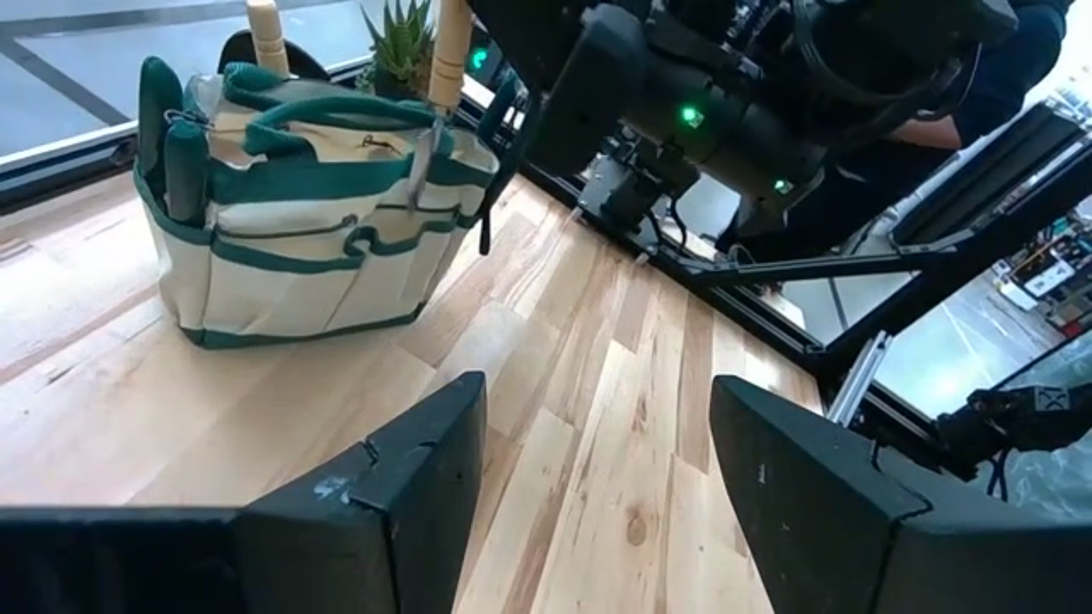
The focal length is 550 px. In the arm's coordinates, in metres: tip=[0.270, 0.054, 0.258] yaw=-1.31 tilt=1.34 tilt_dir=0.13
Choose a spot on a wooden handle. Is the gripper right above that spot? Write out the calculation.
Wooden handle: at (270, 34)
Where the gripper would land: below the image
Offset right in the image ≈ -0.167 m
Offset up in the image ≈ 0.282 m
Image right, in the arm's axes = (cos(yaw), sin(yaw)) = (cos(-1.31), sin(-1.31)) = (0.258, -0.966)
Image up, in the arm's axes = (-sin(yaw), cos(yaw)) = (0.966, 0.258)
Move = offset right × image right + offset up × image up = -0.167 × (0.258, -0.966) + 0.282 × (0.966, 0.258) = (0.229, 0.234) m
New position = tip + move = (0.270, 0.054) + (0.229, 0.234) = (0.499, 0.288) m
Length of the move = √(0.229² + 0.234²) = 0.327 m
Lined up (within 0.02 m)? 0.327 ≥ 0.02, so no
